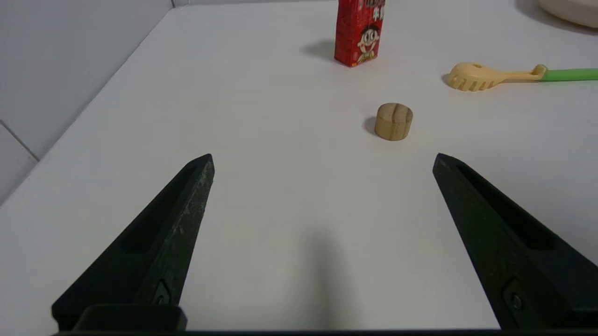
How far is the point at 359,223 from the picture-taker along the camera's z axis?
0.217 meters

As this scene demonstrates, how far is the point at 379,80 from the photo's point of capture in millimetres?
344

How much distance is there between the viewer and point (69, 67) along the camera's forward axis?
31.4cm

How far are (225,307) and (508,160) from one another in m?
0.249

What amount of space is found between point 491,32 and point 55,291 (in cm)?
54.5

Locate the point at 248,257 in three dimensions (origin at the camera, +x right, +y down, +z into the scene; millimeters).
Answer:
(-32, 62, 204)

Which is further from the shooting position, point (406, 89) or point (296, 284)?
point (406, 89)

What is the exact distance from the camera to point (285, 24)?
46.4 cm

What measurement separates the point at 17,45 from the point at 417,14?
0.492 metres

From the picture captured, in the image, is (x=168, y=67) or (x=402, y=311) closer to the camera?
(x=402, y=311)

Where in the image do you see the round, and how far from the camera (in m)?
(394, 121), 0.263 m

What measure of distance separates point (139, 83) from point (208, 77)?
3.33 inches

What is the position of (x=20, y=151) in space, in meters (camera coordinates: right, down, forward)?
(-0.244, -0.012, 0.265)

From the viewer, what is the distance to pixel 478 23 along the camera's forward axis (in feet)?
1.417

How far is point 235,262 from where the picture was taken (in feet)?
0.664

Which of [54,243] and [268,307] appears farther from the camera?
[54,243]

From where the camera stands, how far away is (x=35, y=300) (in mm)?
190

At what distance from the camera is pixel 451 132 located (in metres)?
0.278
